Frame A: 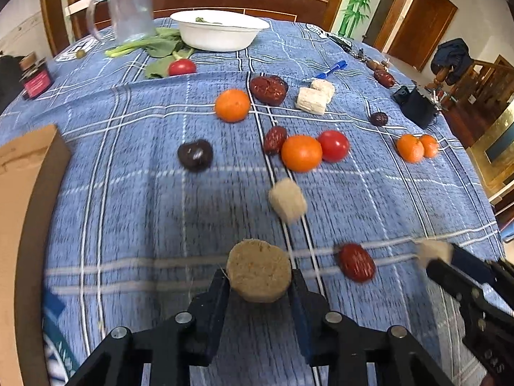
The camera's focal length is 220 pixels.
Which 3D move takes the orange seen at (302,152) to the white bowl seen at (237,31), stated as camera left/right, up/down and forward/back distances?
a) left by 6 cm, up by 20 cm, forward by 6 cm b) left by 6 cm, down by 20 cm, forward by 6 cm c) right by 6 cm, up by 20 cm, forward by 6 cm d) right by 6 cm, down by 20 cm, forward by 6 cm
a
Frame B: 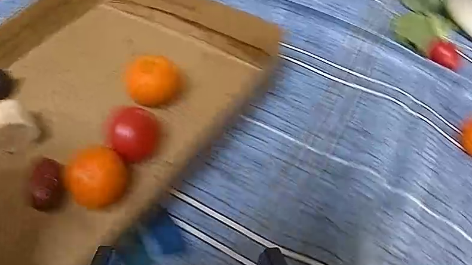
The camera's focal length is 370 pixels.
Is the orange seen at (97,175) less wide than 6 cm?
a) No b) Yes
b
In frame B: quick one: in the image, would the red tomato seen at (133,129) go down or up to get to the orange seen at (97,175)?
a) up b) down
b
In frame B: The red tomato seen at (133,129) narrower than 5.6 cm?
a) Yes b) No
a
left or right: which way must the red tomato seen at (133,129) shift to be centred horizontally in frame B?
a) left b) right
b
